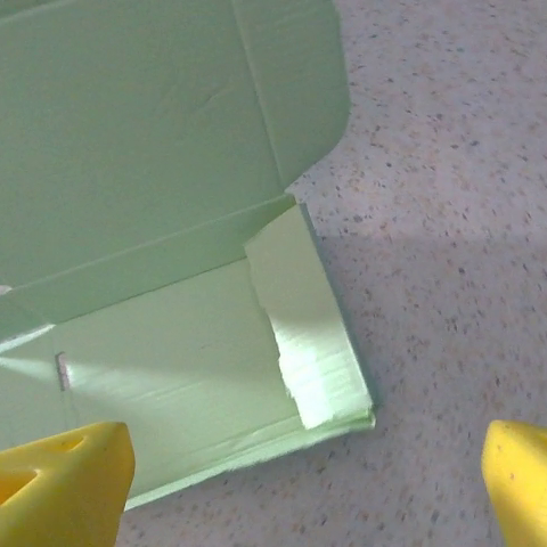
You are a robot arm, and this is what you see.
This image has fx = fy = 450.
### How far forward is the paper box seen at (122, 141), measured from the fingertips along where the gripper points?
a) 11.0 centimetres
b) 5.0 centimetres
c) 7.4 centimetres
a)

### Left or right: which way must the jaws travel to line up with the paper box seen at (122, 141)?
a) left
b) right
a)

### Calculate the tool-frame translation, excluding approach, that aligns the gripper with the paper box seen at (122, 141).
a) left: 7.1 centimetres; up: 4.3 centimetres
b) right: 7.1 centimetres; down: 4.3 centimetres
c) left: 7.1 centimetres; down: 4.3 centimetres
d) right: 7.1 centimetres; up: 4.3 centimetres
a)

